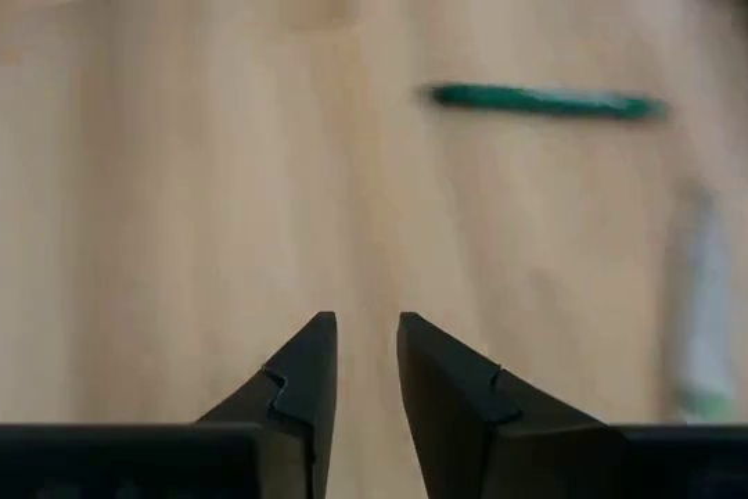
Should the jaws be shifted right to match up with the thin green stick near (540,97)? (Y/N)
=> Y
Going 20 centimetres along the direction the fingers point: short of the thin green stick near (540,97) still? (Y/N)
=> N
